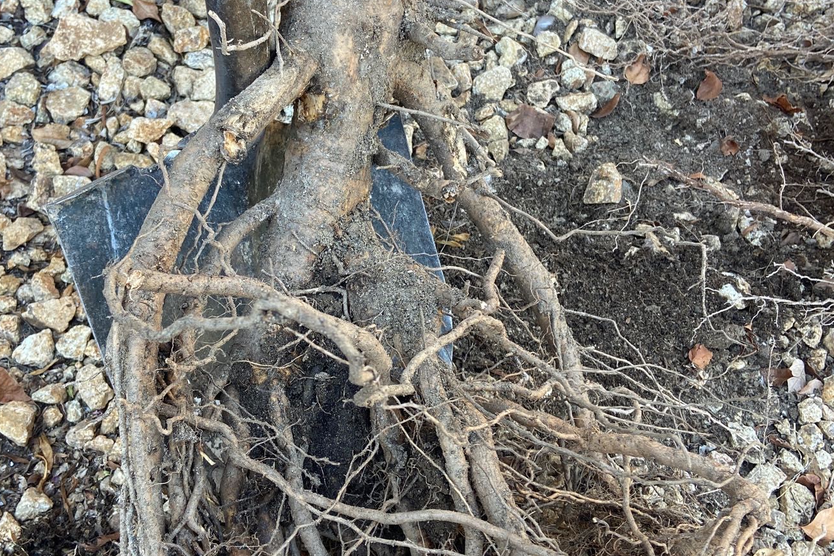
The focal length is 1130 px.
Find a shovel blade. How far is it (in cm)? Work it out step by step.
Position in the image: (135, 192)
Endpoints: (58, 239), (420, 200)
Span in pixels = √((420 - 58)² + (239 - 200)²) = 364 px
True span ≈ 21.3 cm
Distance from the camera = focal length × true span / span in pixels = 1130 × 21.3 / 364 = 66.1 cm
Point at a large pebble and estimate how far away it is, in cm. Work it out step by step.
Position in the image: (84, 37)
Endpoints: (44, 45), (126, 31)
Span in pixels = √((126 - 44)² + (45 - 31)²) = 83 px
True span ≈ 5.7 cm
Distance from the camera = focal length × true span / span in pixels = 1130 × 5.7 / 83 = 77.6 cm
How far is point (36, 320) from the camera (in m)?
0.704
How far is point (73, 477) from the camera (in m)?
0.670
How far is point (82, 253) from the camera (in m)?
0.653
